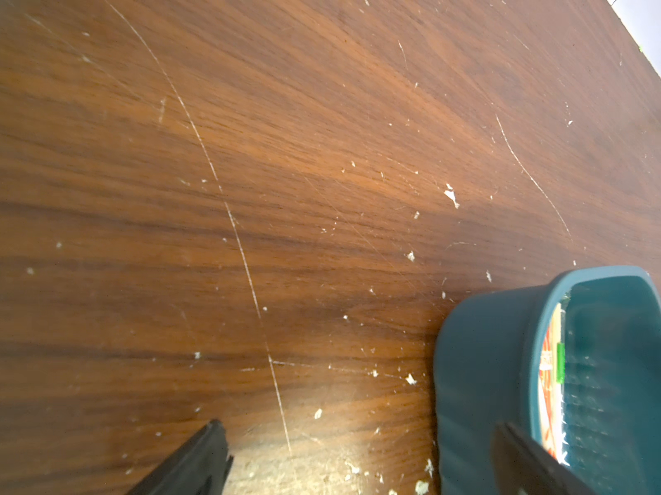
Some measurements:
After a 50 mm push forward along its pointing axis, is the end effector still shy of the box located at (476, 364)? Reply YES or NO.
NO

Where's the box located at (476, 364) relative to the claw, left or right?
Right.

